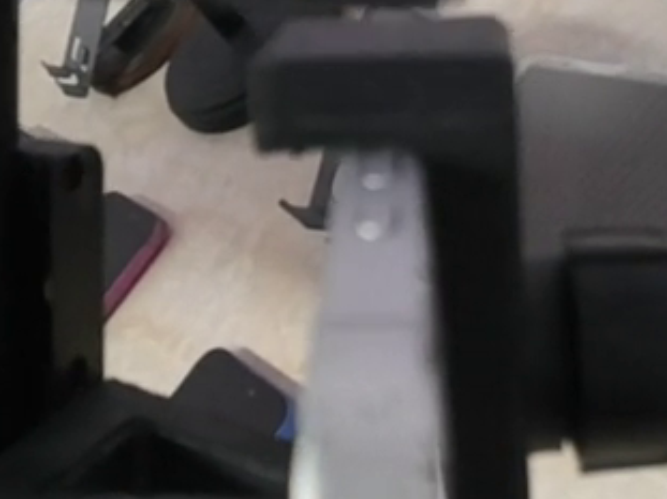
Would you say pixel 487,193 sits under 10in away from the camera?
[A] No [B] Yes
B
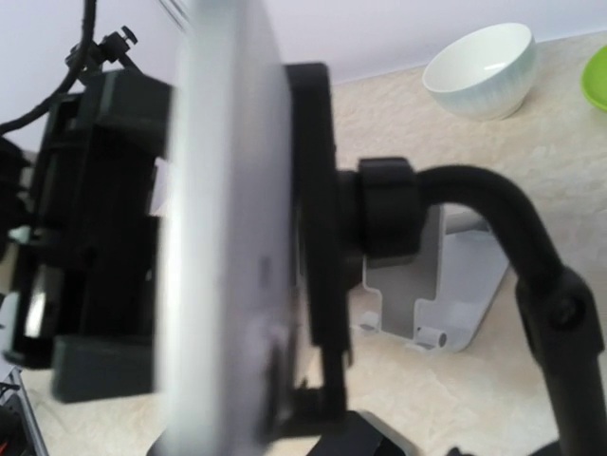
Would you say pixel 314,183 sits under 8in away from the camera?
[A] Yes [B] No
A
